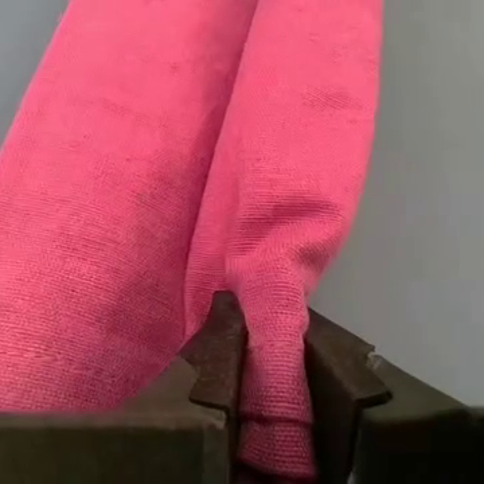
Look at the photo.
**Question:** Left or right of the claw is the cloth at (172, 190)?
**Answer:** The answer is left.

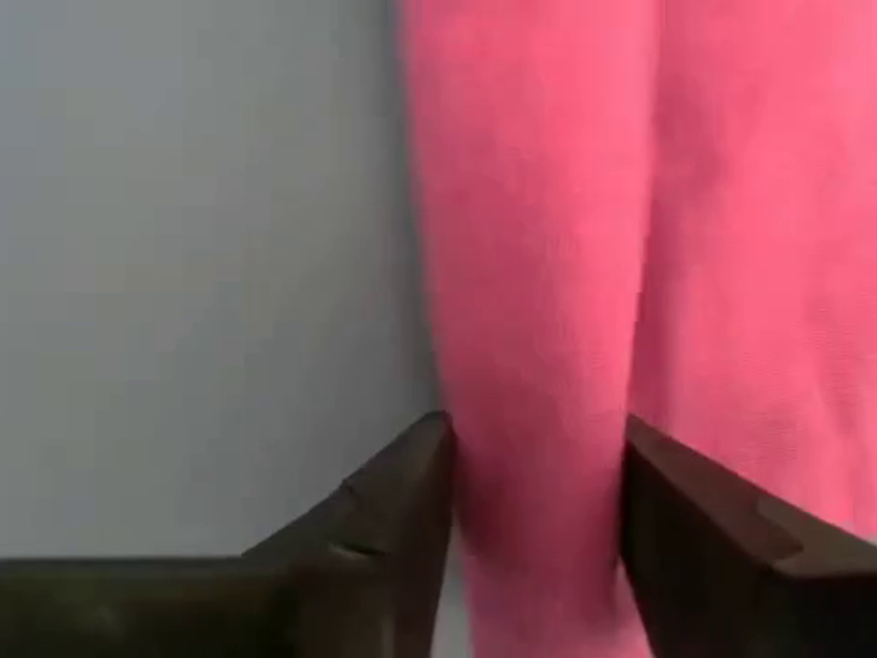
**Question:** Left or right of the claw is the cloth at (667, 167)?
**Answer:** The answer is right.

